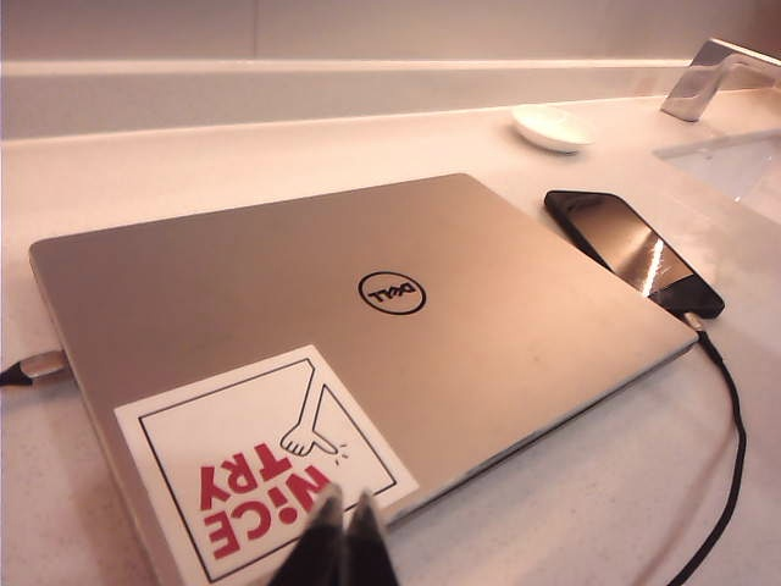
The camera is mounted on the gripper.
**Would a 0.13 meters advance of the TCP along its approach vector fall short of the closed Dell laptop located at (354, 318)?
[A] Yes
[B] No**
[A]

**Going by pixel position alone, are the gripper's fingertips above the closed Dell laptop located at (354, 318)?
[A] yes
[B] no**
[B]

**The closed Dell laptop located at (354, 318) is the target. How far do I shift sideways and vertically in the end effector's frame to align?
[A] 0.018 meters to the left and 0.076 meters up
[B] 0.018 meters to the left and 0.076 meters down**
[B]

